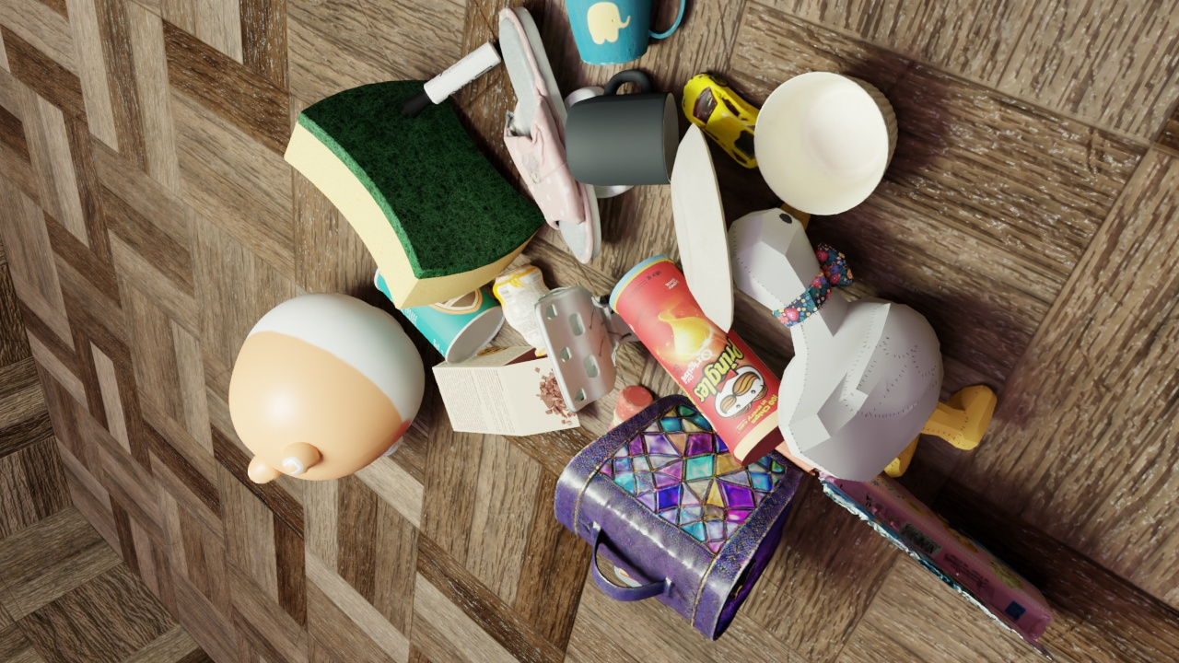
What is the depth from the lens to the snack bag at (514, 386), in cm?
109.5
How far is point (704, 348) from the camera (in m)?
0.796
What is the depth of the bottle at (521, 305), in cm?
101.8
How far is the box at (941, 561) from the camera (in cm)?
73.1
